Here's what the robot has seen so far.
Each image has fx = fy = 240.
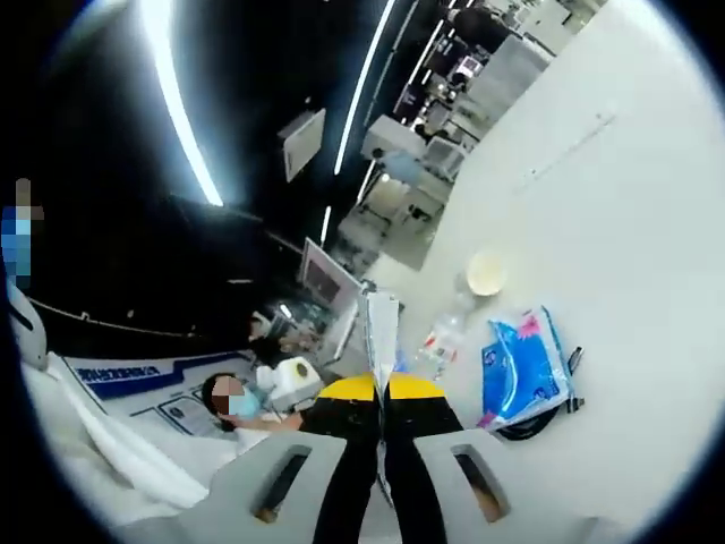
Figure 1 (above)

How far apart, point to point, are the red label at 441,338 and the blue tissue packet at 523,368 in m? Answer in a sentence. The red label at 441,338 and the blue tissue packet at 523,368 are 0.18 meters apart.
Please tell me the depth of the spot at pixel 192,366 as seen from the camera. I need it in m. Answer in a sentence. In camera coordinates, the spot at pixel 192,366 has a depth of 2.78 meters.
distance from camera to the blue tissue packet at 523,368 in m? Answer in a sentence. From where the picture was taken, the blue tissue packet at 523,368 is about 0.18 meters away.
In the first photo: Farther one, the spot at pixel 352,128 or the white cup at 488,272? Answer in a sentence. Between the spot at pixel 352,128 and the white cup at 488,272, the greater distance from the camera belongs to the spot at pixel 352,128.
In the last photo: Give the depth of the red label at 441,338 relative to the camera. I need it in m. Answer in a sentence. The distance between the camera and the red label at 441,338 comes out to 0.35 meters.
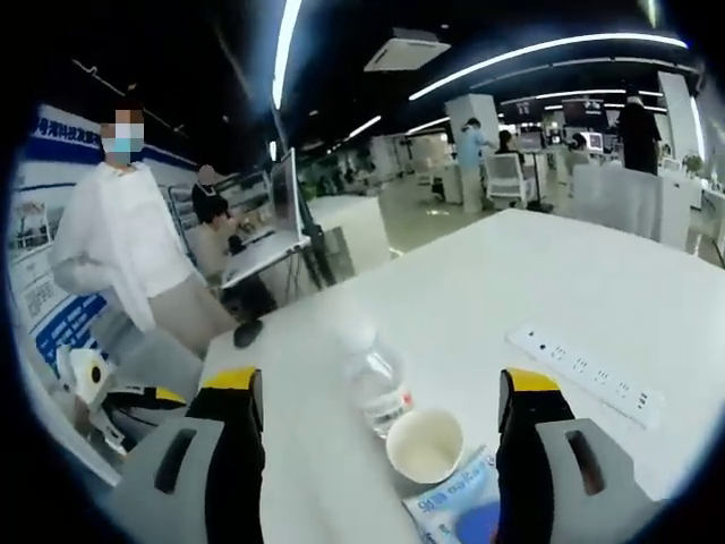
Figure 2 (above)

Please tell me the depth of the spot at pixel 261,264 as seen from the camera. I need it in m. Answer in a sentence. The picture puts the spot at pixel 261,264 at a depth of 0.56 meters.
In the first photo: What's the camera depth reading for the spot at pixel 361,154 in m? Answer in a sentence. From where the picture was taken, the spot at pixel 361,154 is about 5.44 meters away.
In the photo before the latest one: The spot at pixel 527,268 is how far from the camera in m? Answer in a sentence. From the lens, the spot at pixel 527,268 is about 0.31 meters away.
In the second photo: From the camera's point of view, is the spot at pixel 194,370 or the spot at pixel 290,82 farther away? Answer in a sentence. Between the spot at pixel 290,82 and the spot at pixel 194,370, the greater distance from the camera belongs to the spot at pixel 290,82.
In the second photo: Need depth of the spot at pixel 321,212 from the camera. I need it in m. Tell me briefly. The spot at pixel 321,212 sits 2.22 meters from the camera.
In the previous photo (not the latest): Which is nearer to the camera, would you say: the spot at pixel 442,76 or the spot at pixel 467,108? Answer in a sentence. Of the spot at pixel 467,108 and the spot at pixel 442,76, the one nearer the lens is the spot at pixel 442,76.
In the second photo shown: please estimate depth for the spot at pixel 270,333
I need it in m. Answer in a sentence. From where the picture was taken, the spot at pixel 270,333 is about 0.52 meters away.
